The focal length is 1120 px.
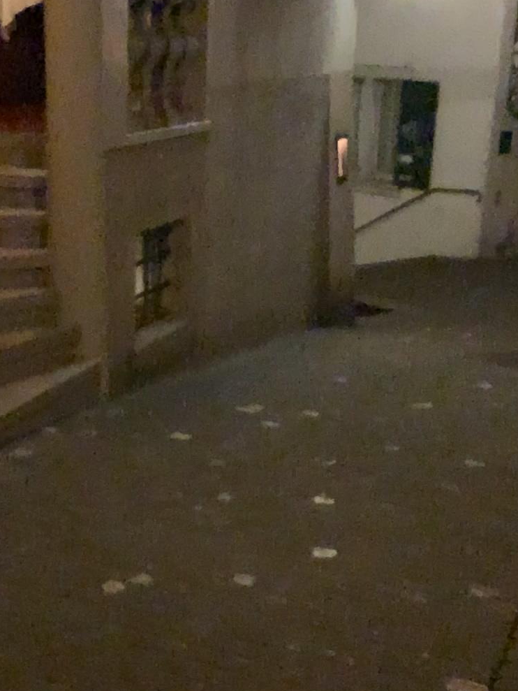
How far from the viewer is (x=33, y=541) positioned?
13.0 feet

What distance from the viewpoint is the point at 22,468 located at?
4.76m

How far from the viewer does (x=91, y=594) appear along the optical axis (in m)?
3.57

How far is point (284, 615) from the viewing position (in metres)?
3.59

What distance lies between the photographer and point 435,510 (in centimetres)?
484

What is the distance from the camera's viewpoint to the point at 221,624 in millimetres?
3451
